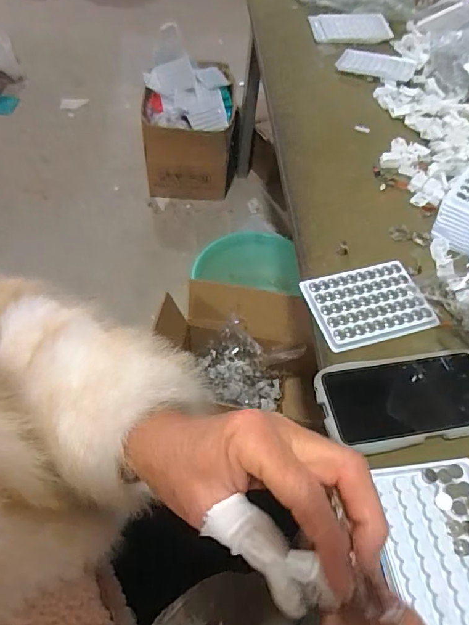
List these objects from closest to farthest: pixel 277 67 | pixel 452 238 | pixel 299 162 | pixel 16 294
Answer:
pixel 16 294 < pixel 452 238 < pixel 299 162 < pixel 277 67

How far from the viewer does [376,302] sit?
489mm

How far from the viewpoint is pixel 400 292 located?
0.499 meters

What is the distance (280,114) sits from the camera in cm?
69.1

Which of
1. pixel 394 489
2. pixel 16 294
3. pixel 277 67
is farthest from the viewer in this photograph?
pixel 277 67

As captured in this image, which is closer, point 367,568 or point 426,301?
point 367,568

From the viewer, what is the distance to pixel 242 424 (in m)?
0.224

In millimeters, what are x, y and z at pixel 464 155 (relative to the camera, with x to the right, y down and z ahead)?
(326, -225, 632)

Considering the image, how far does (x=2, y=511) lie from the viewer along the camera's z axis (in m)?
0.219

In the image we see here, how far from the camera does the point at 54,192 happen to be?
4.769ft

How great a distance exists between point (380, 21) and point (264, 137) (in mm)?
747

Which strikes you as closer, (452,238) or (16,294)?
(16,294)

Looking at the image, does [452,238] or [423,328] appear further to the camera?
[452,238]

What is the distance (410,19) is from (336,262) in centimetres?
71.9

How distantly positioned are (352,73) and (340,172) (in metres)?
0.270

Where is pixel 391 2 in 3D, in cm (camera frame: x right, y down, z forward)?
(32.2, -64.3, 90.4)

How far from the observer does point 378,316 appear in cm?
48.0

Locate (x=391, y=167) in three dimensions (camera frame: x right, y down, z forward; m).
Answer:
(0.221, -0.207, 0.623)

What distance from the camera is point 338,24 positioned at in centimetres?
85.4

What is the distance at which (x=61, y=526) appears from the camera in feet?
0.875

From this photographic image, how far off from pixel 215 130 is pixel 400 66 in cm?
72.0

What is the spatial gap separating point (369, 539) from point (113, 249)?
58.15 inches

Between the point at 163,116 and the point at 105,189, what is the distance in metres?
0.328
